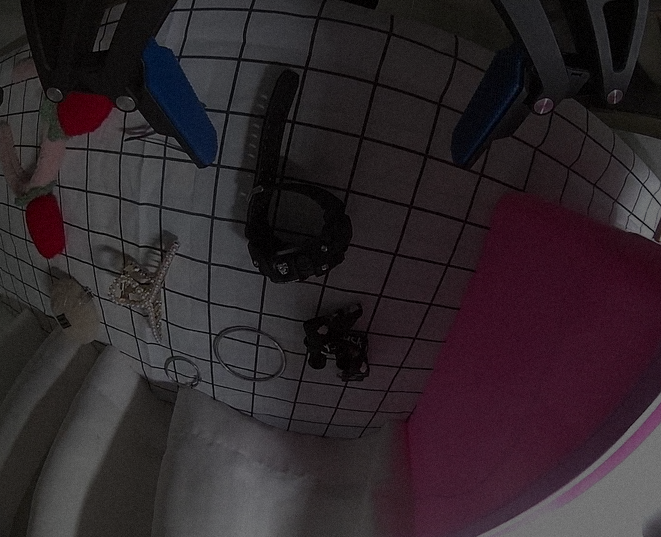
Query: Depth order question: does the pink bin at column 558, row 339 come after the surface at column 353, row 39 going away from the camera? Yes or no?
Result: no
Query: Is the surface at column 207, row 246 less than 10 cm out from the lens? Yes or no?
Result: no
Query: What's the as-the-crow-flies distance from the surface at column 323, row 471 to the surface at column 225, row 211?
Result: 31.4 cm
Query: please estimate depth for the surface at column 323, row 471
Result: 29.7 cm
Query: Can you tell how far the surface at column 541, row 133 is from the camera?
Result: 16.8 cm
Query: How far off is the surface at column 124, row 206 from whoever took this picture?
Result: 19.9 cm
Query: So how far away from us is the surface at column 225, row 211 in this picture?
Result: 20.4 cm
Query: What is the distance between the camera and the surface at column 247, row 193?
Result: 19.8 cm
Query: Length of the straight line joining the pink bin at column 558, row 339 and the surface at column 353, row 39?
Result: 21.1 cm
